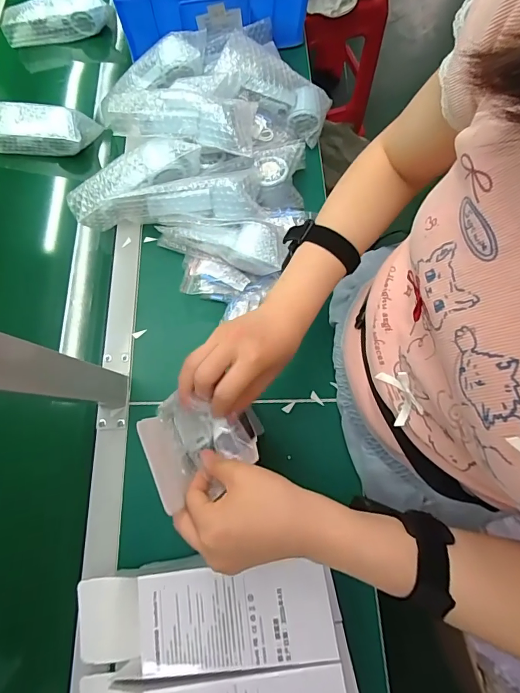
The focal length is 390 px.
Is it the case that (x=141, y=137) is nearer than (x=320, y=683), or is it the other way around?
(x=320, y=683)

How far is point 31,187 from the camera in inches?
32.43

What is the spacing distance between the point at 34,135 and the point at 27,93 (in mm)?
322

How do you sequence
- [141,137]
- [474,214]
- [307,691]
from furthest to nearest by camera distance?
[141,137] > [307,691] > [474,214]

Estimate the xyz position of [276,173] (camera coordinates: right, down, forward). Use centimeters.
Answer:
(2.4, -26.1, 53.5)

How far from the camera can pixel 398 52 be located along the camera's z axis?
4.976ft

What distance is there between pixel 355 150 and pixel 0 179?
1047 millimetres

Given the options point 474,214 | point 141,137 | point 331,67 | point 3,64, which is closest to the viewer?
point 474,214

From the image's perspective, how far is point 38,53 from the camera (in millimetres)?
655

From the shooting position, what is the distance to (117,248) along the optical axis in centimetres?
58.8

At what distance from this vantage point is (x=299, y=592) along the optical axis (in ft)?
1.285

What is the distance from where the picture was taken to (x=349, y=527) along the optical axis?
32.4 cm

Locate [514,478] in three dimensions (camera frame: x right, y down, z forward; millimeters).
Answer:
(126, 59, 234)

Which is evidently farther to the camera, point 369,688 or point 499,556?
point 369,688

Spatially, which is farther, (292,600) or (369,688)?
(369,688)

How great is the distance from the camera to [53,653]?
2.415ft

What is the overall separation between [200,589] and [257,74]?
0.637m

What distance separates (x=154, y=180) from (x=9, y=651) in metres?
0.752

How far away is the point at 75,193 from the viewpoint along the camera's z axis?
20.46 inches

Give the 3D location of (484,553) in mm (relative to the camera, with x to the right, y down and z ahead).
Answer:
(153, 133, 334)

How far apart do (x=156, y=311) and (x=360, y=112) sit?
114.1 cm

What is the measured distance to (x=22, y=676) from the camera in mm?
695

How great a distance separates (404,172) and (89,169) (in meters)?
0.576
